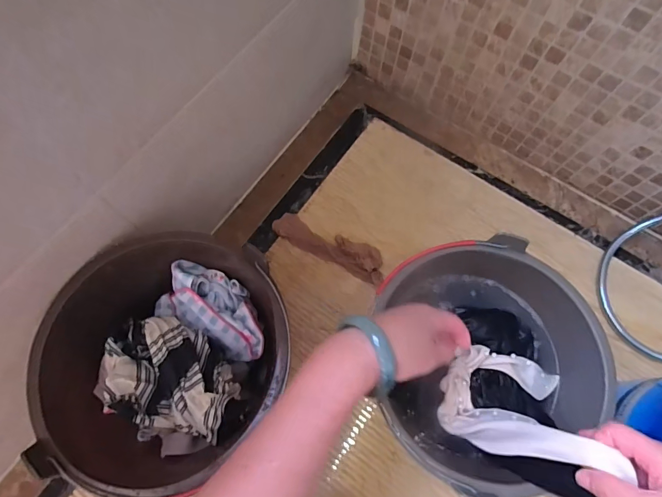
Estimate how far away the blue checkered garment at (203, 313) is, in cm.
47.8
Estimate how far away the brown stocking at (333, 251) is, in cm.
61.1
